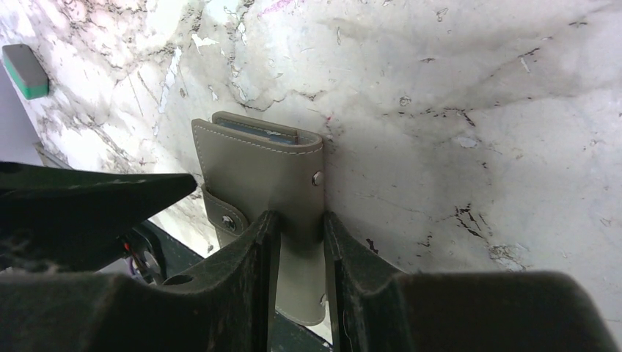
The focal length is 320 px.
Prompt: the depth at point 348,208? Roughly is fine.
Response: I'd estimate 0.14 m.

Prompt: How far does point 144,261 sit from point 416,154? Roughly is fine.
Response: Just about 0.36 m.

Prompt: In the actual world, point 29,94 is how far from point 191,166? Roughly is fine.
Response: ~0.27 m

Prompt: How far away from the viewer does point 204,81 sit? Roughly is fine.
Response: Maybe 0.17 m.

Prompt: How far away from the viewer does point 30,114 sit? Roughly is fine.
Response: Approximately 0.47 m.

